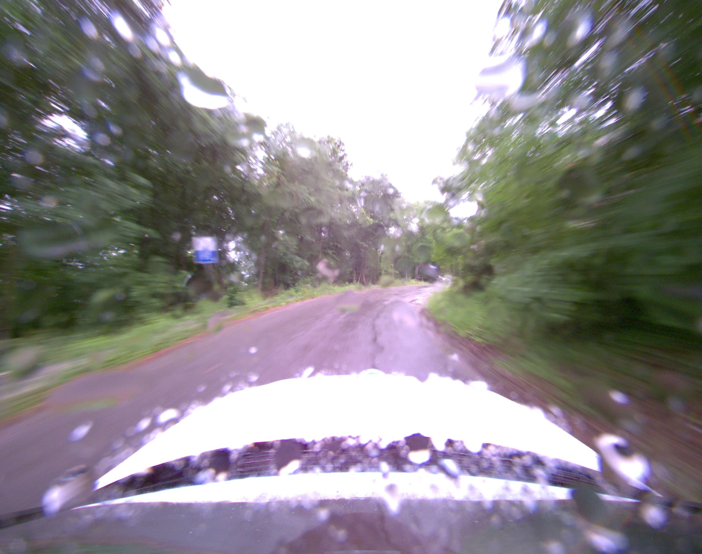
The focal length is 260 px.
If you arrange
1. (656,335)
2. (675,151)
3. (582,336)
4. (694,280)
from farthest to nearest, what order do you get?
(582,336), (656,335), (694,280), (675,151)

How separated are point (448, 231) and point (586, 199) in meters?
7.43

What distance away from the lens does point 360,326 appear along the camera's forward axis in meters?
8.07

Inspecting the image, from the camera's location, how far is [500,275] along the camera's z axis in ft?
15.7

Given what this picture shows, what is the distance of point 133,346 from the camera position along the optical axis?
206 inches

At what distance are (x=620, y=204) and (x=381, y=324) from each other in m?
6.32

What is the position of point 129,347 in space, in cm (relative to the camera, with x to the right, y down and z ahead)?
(-447, 140, 517)

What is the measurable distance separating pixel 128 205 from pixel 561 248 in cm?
1141

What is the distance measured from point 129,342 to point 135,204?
15.0 feet

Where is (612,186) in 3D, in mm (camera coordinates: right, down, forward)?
(3472, -1185, 3551)

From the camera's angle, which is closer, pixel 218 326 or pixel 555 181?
pixel 555 181

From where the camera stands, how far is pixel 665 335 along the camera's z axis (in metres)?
3.22

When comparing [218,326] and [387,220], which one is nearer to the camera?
[218,326]

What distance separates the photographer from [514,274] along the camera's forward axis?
15.0 ft

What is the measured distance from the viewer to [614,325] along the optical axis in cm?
385

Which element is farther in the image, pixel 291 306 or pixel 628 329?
pixel 291 306

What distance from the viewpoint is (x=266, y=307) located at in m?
11.6

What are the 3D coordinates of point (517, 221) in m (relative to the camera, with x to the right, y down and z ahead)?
(4.11, -1.37, 6.68)

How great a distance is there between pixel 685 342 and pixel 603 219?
6.14 ft

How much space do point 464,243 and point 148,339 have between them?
11.2 meters

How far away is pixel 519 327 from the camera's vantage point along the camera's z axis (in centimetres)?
496

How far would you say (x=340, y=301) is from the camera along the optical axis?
52.2ft

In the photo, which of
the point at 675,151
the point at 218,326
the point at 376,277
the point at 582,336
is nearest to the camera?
the point at 675,151
